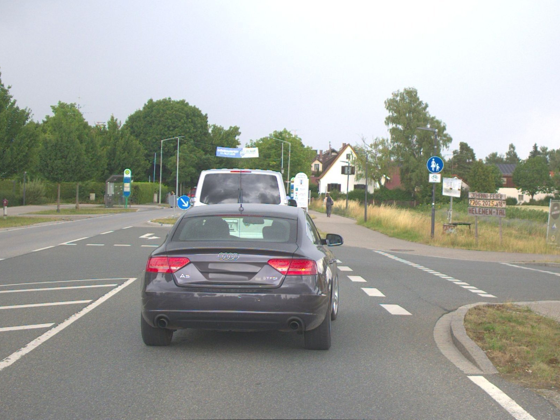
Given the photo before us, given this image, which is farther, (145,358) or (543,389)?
(145,358)

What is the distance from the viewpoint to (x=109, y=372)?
10040 millimetres

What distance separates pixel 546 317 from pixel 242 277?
22.2ft

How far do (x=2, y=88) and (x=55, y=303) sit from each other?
45.2 meters

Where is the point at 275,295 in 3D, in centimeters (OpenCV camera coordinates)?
(-3, 74, 1048)

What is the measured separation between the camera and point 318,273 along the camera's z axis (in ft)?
34.6

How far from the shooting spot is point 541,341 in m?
12.2

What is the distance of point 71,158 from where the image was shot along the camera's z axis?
77243 millimetres

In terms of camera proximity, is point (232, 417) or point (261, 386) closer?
point (232, 417)

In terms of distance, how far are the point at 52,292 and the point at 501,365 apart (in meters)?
8.88

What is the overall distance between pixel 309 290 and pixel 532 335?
3.32m

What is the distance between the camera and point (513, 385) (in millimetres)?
9619

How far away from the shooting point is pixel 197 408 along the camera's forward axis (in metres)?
8.45

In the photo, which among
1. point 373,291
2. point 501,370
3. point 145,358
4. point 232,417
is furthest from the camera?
point 373,291

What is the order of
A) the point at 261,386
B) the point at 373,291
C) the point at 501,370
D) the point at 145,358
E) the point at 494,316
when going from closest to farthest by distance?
the point at 261,386
the point at 501,370
the point at 145,358
the point at 494,316
the point at 373,291

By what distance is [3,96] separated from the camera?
59087 mm

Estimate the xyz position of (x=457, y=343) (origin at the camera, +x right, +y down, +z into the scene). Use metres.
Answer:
(1.85, 1.38, 12.46)

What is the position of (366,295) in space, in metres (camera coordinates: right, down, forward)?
(1.34, 1.30, 18.44)

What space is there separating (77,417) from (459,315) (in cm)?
845

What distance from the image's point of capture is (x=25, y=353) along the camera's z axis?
11.0 meters

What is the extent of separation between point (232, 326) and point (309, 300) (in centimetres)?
71

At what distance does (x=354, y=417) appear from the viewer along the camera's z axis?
8243 millimetres

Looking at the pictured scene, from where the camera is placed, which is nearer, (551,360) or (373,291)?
(551,360)
